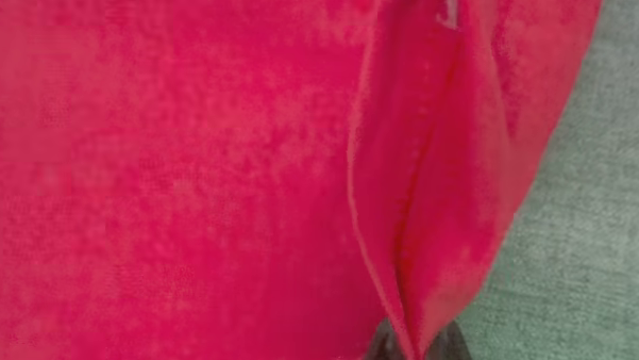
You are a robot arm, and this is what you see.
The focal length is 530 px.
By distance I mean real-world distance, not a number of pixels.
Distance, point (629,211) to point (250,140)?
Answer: 76 millimeters
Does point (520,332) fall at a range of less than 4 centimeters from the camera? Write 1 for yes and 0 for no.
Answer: 0
